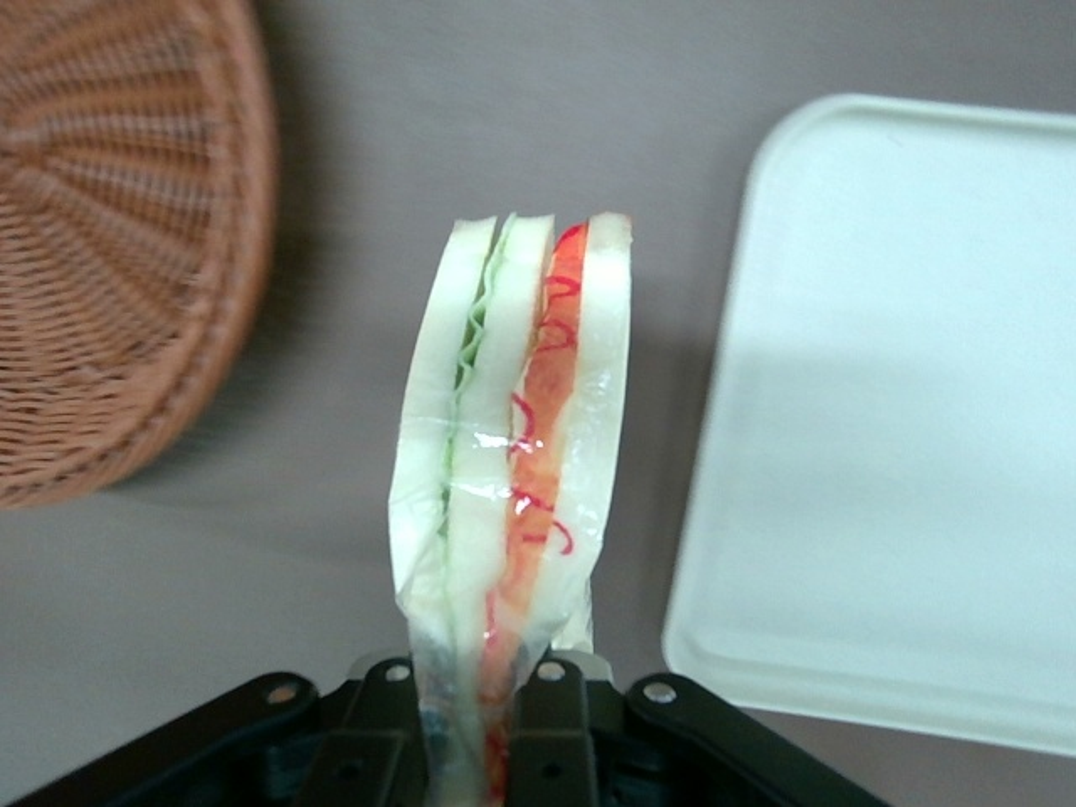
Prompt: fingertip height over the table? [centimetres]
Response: 13.5 cm

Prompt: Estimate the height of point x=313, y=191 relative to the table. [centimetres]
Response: 0.0 cm

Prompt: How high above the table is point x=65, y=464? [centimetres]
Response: 5.5 cm

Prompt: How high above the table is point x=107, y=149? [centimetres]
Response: 1.7 cm

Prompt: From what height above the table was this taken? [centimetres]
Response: 27.5 cm

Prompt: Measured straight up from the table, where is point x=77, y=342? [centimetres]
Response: 2.0 cm

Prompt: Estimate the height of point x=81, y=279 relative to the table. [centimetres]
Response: 1.8 cm

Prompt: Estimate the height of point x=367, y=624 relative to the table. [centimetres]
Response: 0.0 cm

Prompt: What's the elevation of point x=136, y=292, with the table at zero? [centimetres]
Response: 1.9 cm

